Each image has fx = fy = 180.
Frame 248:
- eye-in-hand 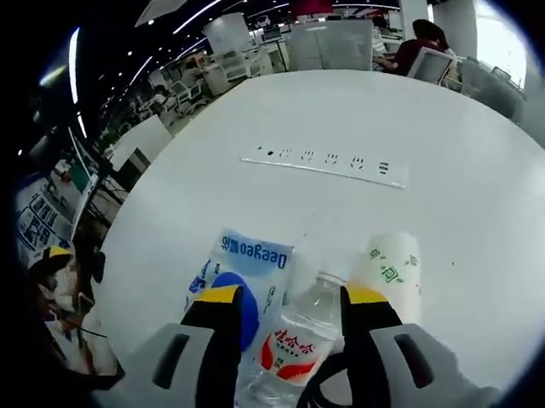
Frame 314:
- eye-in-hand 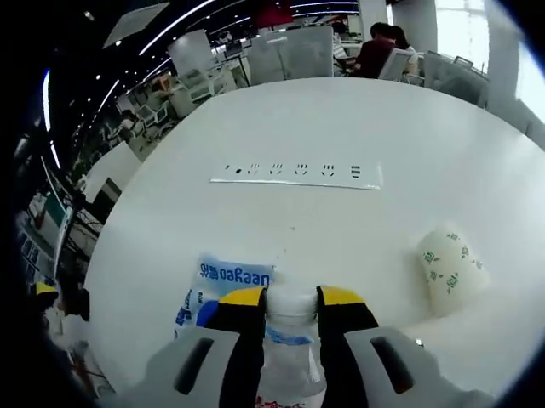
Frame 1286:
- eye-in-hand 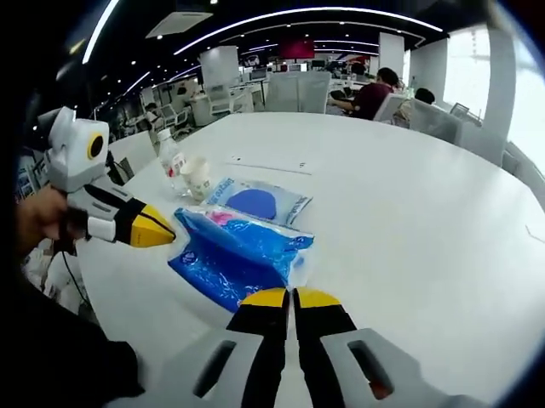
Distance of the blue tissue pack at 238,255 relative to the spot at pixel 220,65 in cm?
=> around 620.0 cm
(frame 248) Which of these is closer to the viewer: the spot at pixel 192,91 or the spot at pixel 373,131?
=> the spot at pixel 373,131
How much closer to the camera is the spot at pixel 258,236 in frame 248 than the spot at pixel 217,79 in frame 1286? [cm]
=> 400.0 cm
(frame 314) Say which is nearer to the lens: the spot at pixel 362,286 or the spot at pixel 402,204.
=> the spot at pixel 362,286
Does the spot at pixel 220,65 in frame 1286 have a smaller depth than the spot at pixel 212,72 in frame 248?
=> no
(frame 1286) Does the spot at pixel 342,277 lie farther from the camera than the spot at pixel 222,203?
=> no
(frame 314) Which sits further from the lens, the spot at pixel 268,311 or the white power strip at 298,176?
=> the white power strip at 298,176
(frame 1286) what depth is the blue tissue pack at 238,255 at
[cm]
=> around 13.9 cm
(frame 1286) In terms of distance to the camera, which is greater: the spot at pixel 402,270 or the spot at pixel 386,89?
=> the spot at pixel 386,89
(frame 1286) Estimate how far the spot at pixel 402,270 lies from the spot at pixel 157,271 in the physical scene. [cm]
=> around 44.5 cm
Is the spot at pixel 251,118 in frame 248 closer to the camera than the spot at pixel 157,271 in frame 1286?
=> no
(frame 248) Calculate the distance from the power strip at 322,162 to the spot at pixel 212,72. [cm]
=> around 403.4 cm
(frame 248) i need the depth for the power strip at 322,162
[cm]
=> around 29.6 cm
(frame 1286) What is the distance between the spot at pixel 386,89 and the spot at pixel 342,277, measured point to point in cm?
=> around 158.3 cm
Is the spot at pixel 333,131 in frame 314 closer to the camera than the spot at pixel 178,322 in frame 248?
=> no
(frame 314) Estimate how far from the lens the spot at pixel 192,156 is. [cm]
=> around 42.2 cm
